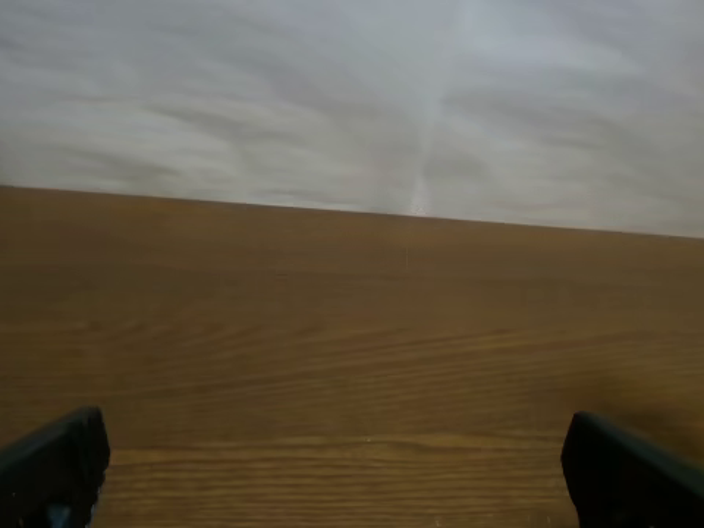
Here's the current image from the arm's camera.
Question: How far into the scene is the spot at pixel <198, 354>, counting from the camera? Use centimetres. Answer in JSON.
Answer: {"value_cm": 36}

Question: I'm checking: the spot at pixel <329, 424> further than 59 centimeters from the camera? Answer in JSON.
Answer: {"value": false}

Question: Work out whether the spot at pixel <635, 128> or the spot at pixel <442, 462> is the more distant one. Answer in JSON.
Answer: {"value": "spot at pixel <635, 128>"}

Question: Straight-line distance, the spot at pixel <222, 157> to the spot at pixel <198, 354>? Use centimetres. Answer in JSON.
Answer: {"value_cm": 31}

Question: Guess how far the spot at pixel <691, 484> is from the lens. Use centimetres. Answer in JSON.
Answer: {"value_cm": 7}

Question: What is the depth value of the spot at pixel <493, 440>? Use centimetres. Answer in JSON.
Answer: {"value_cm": 34}

